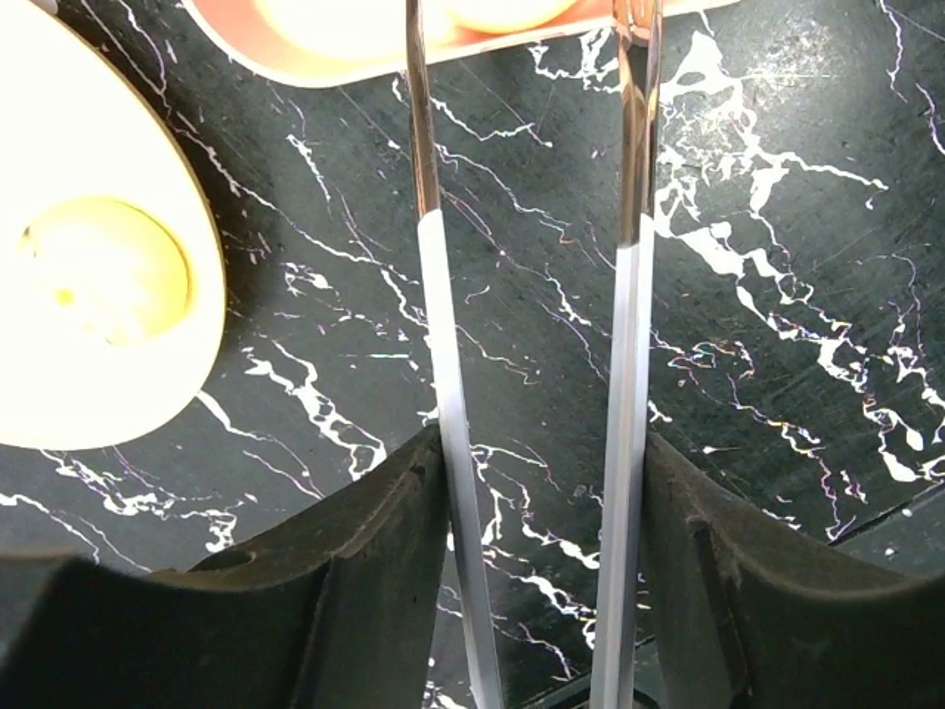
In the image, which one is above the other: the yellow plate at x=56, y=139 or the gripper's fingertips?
The yellow plate at x=56, y=139.
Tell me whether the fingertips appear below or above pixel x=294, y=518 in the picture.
Above.
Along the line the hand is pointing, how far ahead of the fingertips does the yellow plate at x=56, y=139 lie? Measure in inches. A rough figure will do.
5 inches.
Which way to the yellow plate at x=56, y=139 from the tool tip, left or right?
Left.
